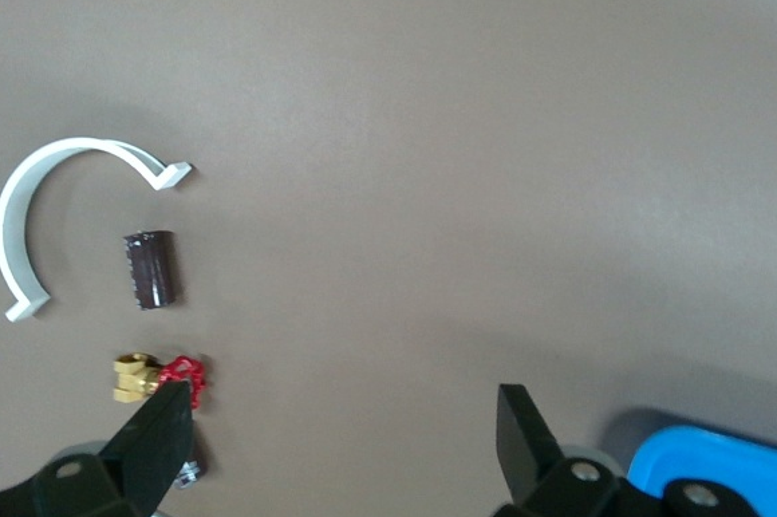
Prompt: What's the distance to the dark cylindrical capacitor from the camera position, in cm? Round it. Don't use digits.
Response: Forty-two centimetres

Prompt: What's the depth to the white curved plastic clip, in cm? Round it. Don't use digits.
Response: Forty-three centimetres

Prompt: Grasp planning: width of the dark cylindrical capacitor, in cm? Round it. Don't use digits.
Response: Four centimetres

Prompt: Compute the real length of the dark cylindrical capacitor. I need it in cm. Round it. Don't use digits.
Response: Six centimetres

